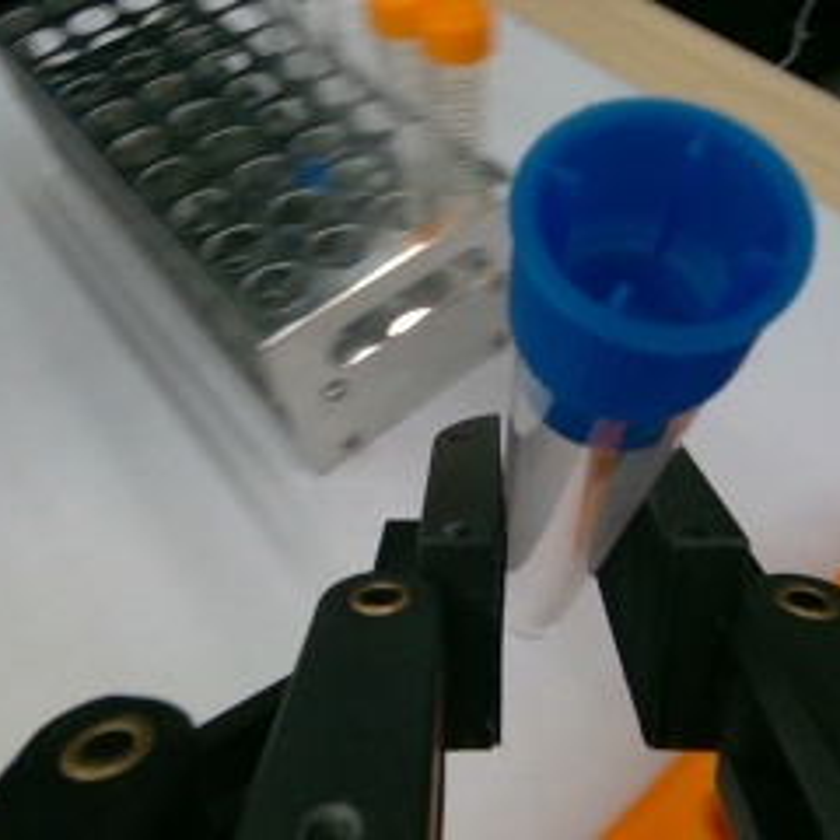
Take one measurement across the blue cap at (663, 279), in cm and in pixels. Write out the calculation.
True size ≈ 2.0 cm
Edge pixels: (663, 103), (663, 421)
Size in the image = 421 - 103 = 318 px
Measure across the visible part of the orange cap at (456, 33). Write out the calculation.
True size ≈ 1.9 cm
Edge pixels: (421, 33), (491, 33)
Size in the image = 491 - 421 = 70 px
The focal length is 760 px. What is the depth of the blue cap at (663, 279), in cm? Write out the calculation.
Distance from the camera = focal length · true size / size in the image = 760 · 2.0 / 318 = 4.8 cm
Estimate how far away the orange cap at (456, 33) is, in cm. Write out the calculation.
Distance from the camera = focal length · true size / size in the image = 760 · 1.9 / 70 = 20.6 cm
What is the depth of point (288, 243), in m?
0.236
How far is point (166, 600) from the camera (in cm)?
25.2
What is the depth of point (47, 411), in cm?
29.9
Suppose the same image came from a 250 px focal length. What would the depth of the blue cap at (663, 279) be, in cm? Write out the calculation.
Distance from the camera = focal length · true size / size in the image = 250 · 2.0 / 318 = 1.6 cm
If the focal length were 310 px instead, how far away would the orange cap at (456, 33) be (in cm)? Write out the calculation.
Distance from the camera = focal length · true size / size in the image = 310 · 1.9 / 70 = 8.4 cm
